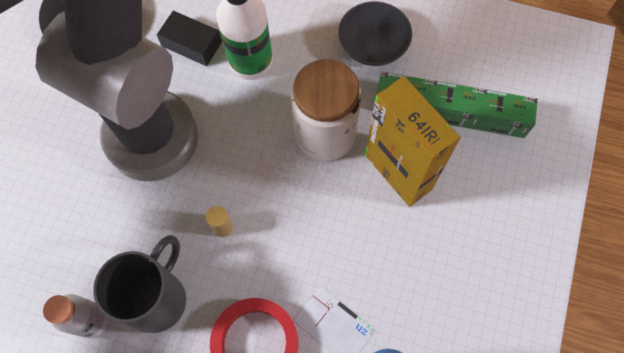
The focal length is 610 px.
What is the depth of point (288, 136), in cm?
83.5
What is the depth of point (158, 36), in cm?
85.8
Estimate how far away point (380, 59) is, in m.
0.868
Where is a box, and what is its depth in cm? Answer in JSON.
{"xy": [408, 140], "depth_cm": 66.0}
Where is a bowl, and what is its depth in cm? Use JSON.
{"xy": [375, 33], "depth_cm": 88.5}
